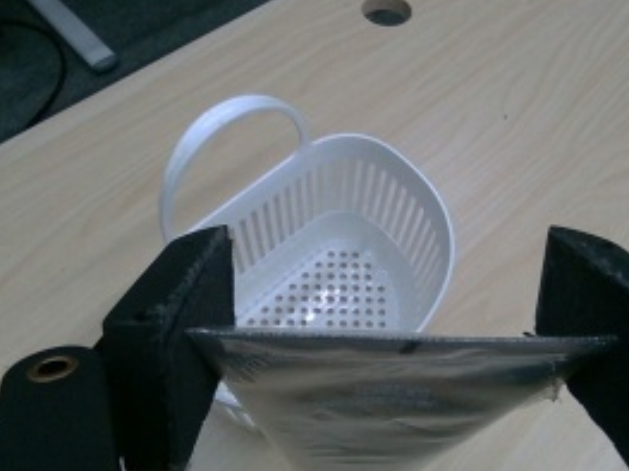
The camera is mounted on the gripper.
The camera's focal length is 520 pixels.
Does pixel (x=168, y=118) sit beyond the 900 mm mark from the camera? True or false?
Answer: false
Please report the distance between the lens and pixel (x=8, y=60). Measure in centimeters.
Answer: 134.3
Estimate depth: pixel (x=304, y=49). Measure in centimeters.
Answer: 47.3
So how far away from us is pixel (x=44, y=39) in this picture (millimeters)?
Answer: 1383
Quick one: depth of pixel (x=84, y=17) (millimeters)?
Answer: 1434
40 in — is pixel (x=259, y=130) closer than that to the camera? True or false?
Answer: true
